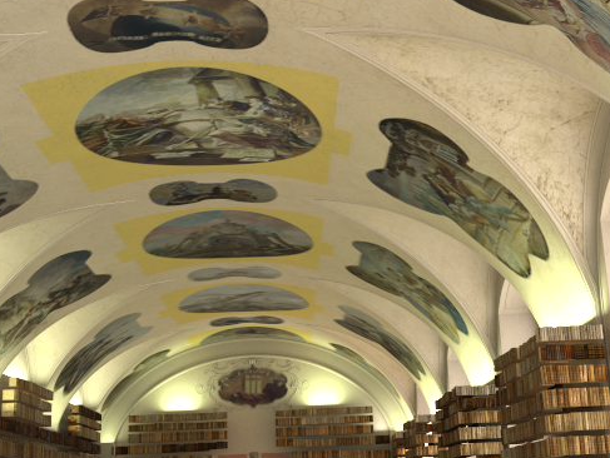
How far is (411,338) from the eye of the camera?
3023 cm

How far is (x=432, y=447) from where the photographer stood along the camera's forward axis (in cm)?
2978

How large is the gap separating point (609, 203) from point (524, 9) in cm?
468

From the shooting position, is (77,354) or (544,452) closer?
(544,452)

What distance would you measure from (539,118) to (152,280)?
15.6 meters

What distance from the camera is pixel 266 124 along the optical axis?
17334 mm

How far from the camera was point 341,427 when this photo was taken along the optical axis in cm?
3891

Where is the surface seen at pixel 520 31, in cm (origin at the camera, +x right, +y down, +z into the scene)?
(226, -207, 1148)

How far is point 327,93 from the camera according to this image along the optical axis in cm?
1553

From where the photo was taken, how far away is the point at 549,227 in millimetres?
15386

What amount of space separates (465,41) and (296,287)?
18516mm

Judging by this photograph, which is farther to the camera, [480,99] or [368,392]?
[368,392]

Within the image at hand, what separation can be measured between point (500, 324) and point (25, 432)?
38.8ft

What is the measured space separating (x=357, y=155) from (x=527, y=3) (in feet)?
23.7

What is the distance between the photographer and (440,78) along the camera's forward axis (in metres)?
14.1

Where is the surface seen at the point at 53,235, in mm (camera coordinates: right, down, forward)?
(-4854, 122, 21697)

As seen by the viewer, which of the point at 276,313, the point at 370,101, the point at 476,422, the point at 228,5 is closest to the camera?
the point at 228,5

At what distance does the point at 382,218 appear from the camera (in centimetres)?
2156

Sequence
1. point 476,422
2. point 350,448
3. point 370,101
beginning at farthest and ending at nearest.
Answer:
point 350,448 > point 476,422 > point 370,101

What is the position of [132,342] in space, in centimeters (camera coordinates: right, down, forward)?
(-527, 345, 3446)

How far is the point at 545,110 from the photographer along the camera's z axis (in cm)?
1433

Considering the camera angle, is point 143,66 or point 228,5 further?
point 143,66

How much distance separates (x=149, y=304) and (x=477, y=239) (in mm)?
14320
